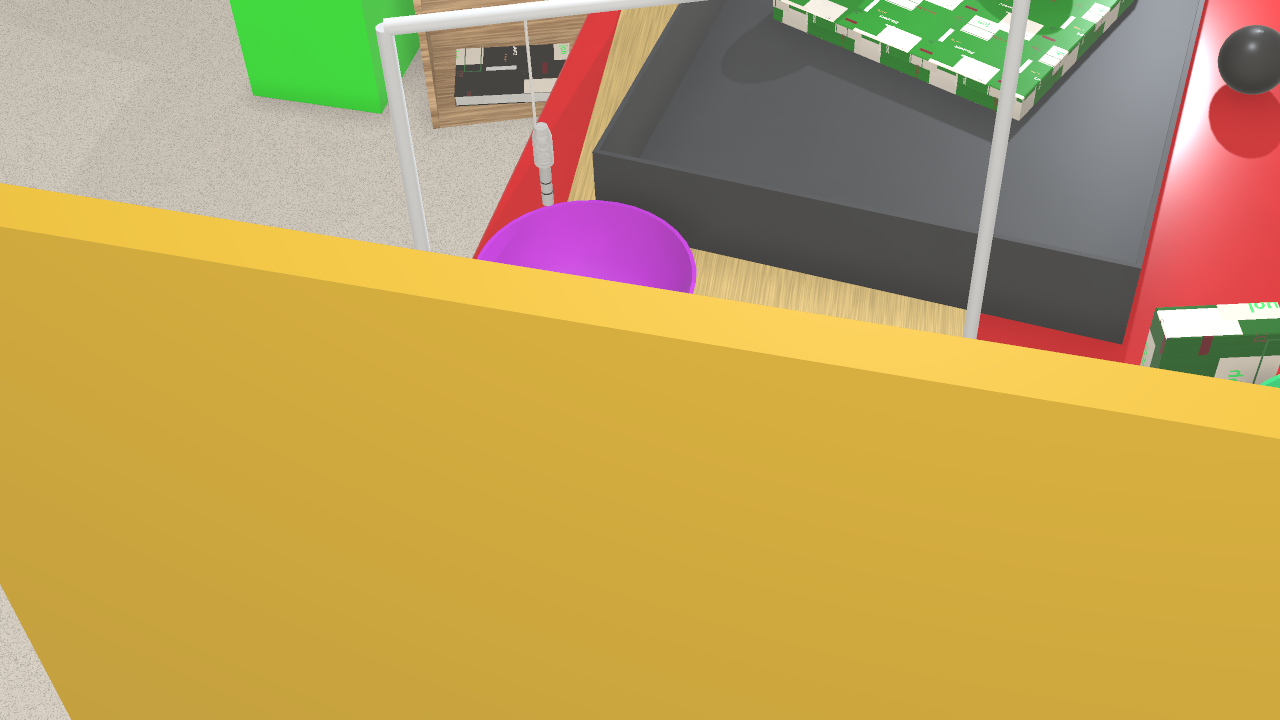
How far is the ball at (1251, 59) from me, looking through this camera? In centimeters, please. A rough figure will do.
=> The camera is 136 centimetres from the ball at (1251, 59).
I need to know: is the plug at (544, 160) over 70 centimetres from the camera? Write 1 for yes and 0 for no.
=> 1
Given pixel (281, 417) and the box at (1216, 341), return the one closer to the camera.
=> That would be pixel (281, 417).
